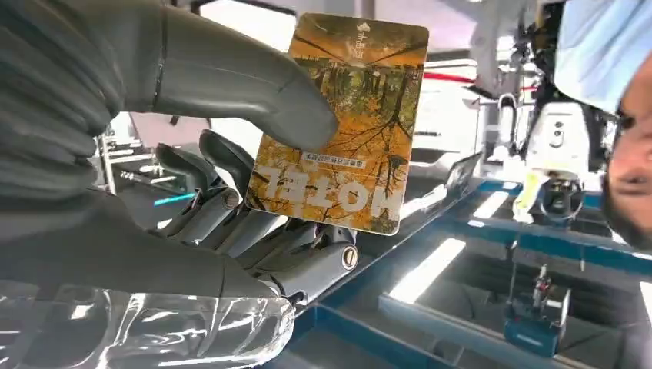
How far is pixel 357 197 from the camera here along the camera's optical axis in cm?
11.8

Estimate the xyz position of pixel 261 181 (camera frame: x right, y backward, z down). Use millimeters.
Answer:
(-25, -126, -2)

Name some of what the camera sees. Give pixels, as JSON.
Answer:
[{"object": "orange card", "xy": [342, 124]}]

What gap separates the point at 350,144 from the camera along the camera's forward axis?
12.0 centimetres

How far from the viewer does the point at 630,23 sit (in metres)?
0.568

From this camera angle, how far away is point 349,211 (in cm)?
11.8

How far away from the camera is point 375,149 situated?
11.8cm

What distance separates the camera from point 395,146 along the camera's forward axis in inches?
4.62

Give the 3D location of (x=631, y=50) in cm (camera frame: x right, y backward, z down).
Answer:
(53.9, -58.3, -24.1)

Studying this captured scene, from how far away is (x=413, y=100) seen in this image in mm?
119

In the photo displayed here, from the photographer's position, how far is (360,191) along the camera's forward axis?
0.386 feet
